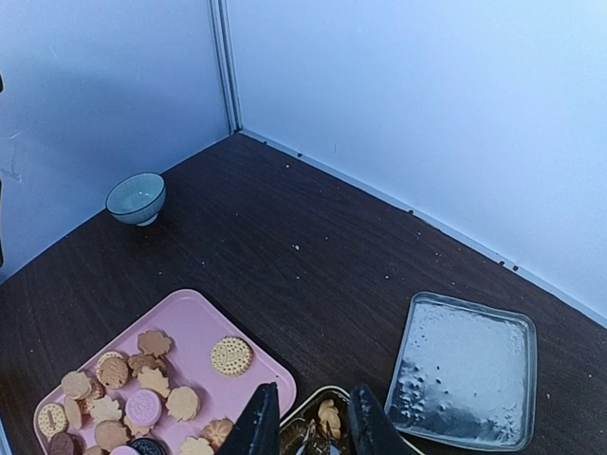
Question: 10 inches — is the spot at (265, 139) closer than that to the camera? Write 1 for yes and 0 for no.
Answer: 0

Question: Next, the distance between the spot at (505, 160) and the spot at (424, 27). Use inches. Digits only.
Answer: 8.4

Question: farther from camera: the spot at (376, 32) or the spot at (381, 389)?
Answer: spot at (376, 32)

